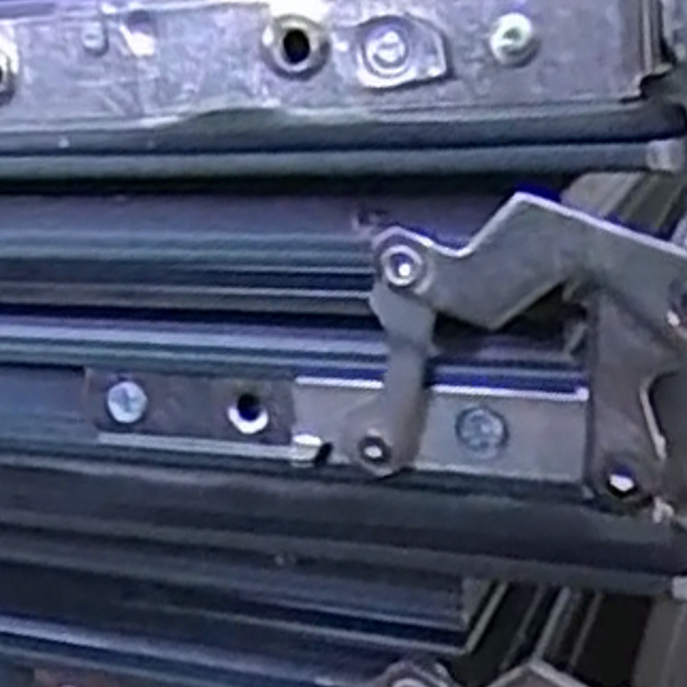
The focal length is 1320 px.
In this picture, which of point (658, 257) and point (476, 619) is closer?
point (658, 257)

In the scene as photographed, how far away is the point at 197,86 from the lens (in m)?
0.226

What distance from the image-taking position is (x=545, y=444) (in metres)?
0.228

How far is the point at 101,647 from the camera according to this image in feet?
0.900

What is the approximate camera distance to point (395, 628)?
25.0 cm

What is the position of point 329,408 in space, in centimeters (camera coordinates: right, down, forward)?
(-0.3, 1.2, 24.0)

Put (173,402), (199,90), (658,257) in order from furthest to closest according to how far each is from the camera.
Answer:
(173,402) → (199,90) → (658,257)

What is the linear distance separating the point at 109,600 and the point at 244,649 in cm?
3.1

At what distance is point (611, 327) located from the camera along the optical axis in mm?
213

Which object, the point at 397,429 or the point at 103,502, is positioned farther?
the point at 103,502

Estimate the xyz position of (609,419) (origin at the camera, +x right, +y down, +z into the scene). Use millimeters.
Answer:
(43, 12, 217)

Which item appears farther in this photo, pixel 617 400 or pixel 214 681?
pixel 214 681

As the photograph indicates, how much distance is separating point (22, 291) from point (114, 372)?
2.7 centimetres

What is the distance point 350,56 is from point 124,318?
7.4 centimetres

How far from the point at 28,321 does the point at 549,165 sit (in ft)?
0.372

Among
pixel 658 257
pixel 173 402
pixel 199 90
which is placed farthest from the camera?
pixel 173 402

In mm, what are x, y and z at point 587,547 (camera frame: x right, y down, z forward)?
(38, 31, 211)

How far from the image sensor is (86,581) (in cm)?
27.4

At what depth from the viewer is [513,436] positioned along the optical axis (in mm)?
230

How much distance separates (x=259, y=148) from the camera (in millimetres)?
217

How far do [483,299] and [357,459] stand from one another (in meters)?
0.042

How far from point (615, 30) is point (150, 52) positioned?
80mm

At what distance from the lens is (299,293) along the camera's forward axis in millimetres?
243
